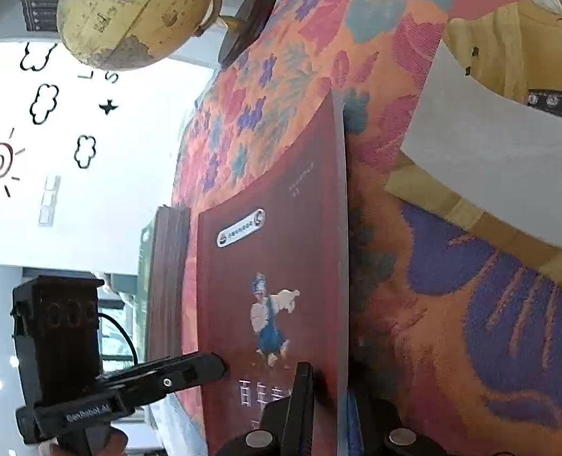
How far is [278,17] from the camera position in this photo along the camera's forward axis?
27.2cm

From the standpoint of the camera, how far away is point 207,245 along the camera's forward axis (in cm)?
24.9

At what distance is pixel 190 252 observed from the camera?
14.01 inches

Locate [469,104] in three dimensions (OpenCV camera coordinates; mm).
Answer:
(55, -40, 85)

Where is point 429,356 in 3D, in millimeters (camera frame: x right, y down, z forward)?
(43, 36, 85)

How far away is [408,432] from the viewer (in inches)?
2.68

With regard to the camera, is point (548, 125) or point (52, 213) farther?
point (52, 213)

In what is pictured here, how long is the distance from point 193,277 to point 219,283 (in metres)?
0.122

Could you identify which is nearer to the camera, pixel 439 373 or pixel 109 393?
pixel 439 373

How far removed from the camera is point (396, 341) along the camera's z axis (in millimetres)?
97

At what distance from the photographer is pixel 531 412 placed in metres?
0.053

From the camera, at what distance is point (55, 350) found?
0.190 meters

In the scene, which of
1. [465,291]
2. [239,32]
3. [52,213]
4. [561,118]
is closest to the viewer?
[561,118]

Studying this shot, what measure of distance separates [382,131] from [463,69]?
1.65 inches

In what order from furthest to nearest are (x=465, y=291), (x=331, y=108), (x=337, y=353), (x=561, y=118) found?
(x=331, y=108) → (x=337, y=353) → (x=465, y=291) → (x=561, y=118)

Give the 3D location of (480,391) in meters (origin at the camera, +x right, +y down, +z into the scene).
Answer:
(0.051, 0.041, 0.067)

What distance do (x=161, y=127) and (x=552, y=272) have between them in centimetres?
180.5

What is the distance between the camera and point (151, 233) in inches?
15.30

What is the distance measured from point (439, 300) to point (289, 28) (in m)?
0.238

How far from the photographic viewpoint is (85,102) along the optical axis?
1.465m

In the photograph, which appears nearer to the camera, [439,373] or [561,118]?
[561,118]

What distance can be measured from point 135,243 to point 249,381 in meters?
1.562

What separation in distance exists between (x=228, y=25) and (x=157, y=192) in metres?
1.364
